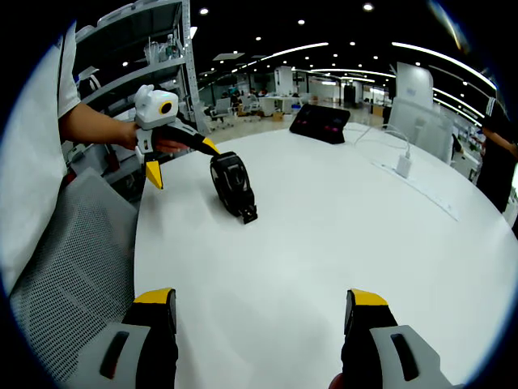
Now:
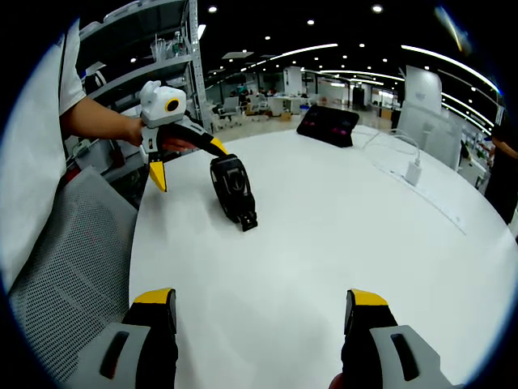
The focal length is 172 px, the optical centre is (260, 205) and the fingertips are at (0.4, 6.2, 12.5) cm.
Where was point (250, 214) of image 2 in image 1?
[250, 208]
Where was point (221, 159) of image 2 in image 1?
[220, 156]
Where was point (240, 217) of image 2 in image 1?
[241, 210]
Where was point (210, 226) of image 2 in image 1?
[211, 221]
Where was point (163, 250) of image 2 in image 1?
[163, 249]
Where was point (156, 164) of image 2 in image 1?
[152, 163]
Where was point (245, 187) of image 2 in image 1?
[245, 182]
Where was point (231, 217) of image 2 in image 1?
[232, 211]
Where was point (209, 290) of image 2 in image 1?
[208, 290]
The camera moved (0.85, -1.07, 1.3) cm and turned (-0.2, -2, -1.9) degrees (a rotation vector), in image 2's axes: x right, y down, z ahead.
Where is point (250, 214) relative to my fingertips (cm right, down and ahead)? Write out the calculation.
In image 1: (250, 208)
Lens distortion: small
Without the rotation = (250, 208) rotated by (0.2, 2, 1.9) degrees = (256, 207)
Shift in y = 207 - 214 = -7 px, too small to triangulate
Depth by eye: about 25.2 cm
Right of the camera = (x - centre x) * depth / focal length = (250 - 260) * 25.2 / 172 = -1.5 cm
Down from the camera = (y - centre y) * depth / focal length = (214 - 205) * 25.2 / 172 = 1.3 cm
From the fingertips = (right, down, depth) - fingertips = (-1.5, 1.3, 25.2) - (0.4, 6.2, 12.5) = (-1.9, -4.9, 12.7) cm
Is that point where the fingertips would close? no
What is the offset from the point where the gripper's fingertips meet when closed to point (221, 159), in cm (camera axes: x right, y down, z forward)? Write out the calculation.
In image 1: (220, 156)
Lens distortion: small
Without the rotation = (220, 156) rotated by (0.2, 2, 1.9) degrees = (228, 155)
Shift in x = 228 - 221 = 7 px, too small to triangulate
Depth by eye: about 25.0 cm
Right of the camera: about -6.0 cm
Down from the camera: about -7.0 cm
From the fingertips = (right, down, depth) - fingertips = (-6.0, -7.0, 25.0) - (0.4, 6.2, 12.5) = (-6.4, -13.2, 12.5) cm
Is that point where the fingertips would close? no
